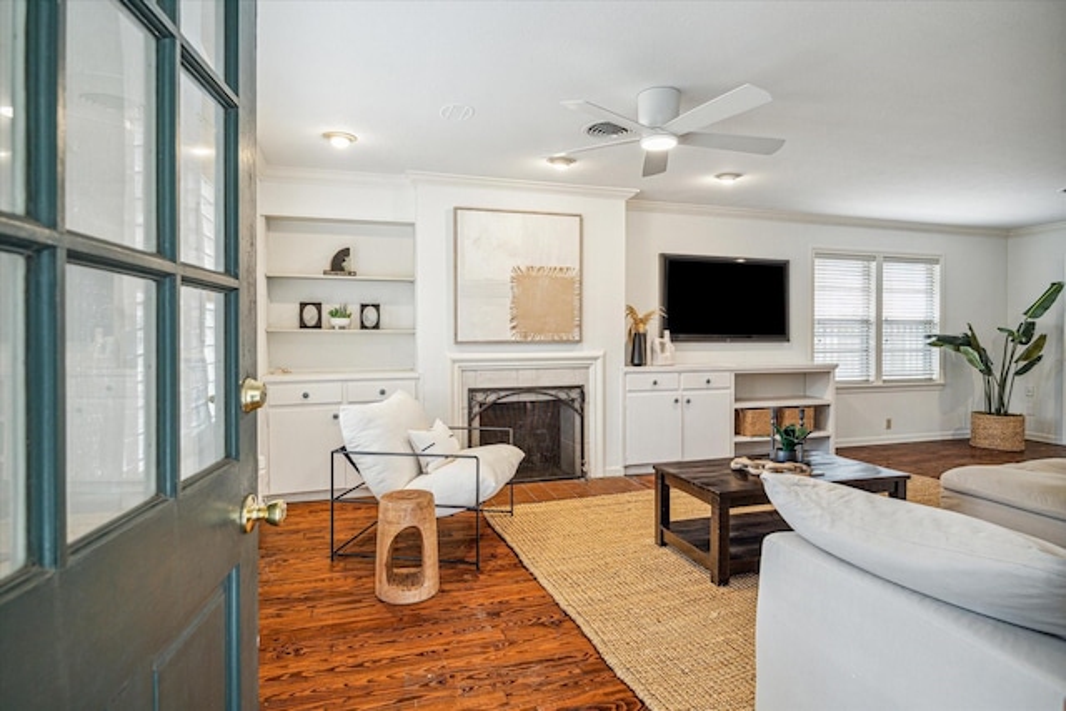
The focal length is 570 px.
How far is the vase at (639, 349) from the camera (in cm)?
500.4
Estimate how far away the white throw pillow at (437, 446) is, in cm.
308.0
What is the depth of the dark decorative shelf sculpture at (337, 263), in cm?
444.5
